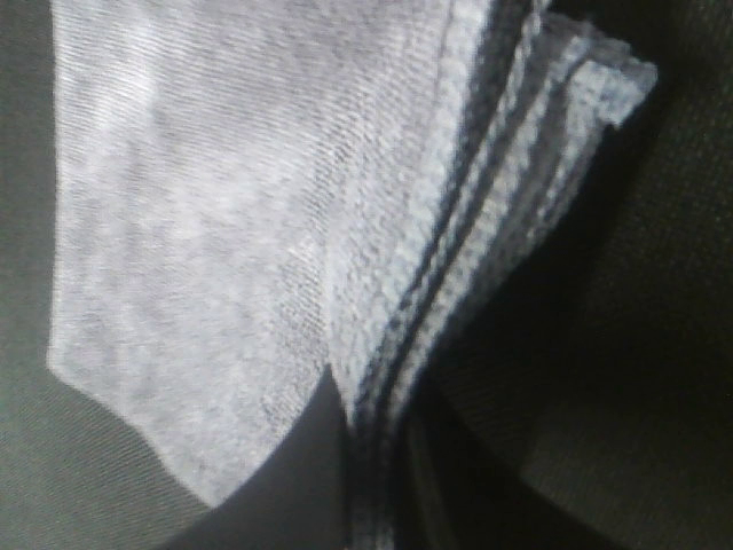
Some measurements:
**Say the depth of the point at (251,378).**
14.6 cm.

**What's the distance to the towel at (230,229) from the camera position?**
14.3 cm.

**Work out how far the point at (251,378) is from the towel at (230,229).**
3.8 cm.

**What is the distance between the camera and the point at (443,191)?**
9.0 cm.

